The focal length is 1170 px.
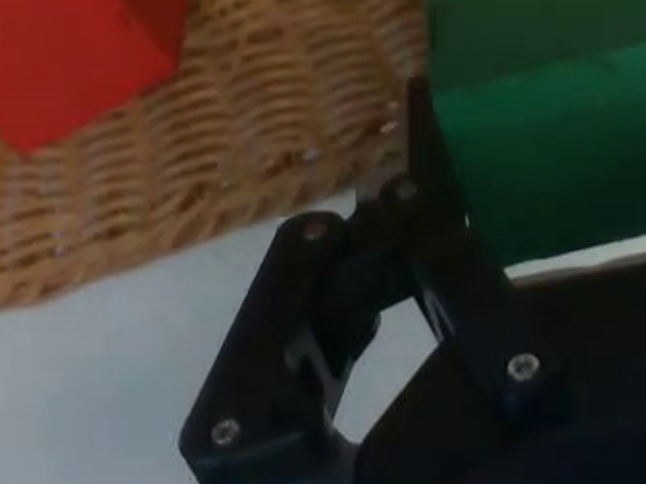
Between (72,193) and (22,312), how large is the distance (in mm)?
92

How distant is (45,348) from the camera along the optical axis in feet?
1.45

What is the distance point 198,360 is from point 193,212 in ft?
0.41

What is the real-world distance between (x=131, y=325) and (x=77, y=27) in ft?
0.56

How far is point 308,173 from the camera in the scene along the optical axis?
320 mm

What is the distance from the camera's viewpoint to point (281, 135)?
0.33m

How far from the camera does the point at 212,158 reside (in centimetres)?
33.7

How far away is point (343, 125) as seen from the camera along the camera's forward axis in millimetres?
324

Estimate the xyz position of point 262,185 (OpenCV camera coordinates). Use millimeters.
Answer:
(-17, -16, 325)

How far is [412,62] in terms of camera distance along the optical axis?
327 mm

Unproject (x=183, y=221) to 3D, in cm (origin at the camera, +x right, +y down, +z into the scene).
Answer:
(-3.9, -0.6, 33.1)

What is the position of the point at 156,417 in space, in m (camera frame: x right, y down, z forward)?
(-0.065, 0.069, 0.464)

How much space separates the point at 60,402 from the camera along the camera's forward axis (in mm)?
458

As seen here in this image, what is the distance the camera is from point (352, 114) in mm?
326

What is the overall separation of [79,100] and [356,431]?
217 millimetres

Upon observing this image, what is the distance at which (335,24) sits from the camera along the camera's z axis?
340 millimetres

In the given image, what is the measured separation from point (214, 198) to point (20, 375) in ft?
0.52
